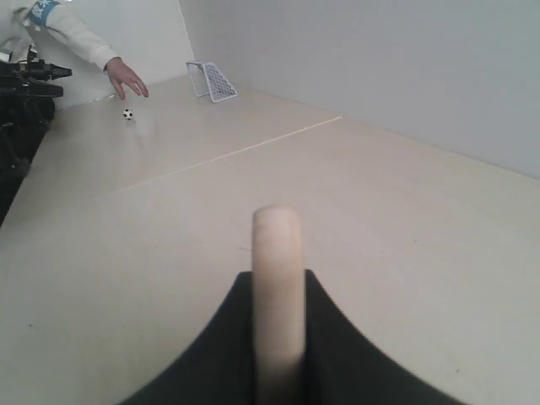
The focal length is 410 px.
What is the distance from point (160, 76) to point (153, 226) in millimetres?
1663

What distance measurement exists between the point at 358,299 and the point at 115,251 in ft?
1.15

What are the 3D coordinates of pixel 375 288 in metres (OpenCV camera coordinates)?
(0.103, 0.098, 0.403)

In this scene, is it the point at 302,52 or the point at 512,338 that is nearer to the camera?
the point at 512,338

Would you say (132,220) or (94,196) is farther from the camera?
(94,196)

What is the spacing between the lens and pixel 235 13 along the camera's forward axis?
1.35 meters

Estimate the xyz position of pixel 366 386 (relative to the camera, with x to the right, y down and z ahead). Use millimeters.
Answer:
(16, 32, 67)

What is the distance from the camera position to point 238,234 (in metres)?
0.55

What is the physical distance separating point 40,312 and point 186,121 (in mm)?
791

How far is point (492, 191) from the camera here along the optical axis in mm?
516

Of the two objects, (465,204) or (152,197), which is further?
(152,197)

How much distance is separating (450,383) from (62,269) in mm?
485

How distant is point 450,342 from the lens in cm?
33.1

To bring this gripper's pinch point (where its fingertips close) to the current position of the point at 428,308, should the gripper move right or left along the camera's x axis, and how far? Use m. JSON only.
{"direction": "right", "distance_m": 0.138}

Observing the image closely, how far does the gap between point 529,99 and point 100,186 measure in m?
0.74

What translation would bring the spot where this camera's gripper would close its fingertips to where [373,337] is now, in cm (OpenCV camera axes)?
(8.7, 9.3, 23.1)

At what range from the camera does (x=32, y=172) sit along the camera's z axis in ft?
3.42

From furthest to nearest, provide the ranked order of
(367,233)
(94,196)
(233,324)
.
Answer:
(94,196) → (367,233) → (233,324)

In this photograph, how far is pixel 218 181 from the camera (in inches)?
28.64

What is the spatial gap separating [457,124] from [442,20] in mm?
148

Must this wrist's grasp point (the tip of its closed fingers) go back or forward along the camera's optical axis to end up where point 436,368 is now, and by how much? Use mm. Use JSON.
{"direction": "forward", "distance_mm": 192}

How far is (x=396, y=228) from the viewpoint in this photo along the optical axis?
0.49m

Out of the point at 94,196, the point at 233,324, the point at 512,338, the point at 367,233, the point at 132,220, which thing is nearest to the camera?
the point at 233,324

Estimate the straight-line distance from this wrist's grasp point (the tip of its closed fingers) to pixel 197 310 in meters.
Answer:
0.33

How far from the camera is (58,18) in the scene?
1.45 m

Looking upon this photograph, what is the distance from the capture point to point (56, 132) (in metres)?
1.45

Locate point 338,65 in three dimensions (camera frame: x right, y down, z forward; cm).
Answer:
(14.7, -25.2, 87.0)
